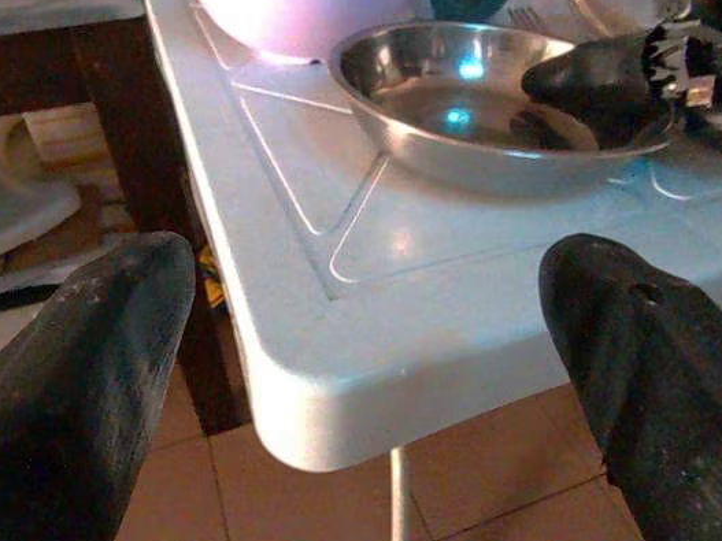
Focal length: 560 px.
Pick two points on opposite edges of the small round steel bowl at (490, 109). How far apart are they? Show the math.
True size ≈ 12.3 cm
Edges: (340, 85), (667, 139)
Size in pixels = √((667 − 340)² + (139 − 85)²) = 331 px
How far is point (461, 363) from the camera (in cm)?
17.8
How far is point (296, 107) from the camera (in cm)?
28.7
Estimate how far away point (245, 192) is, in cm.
23.2
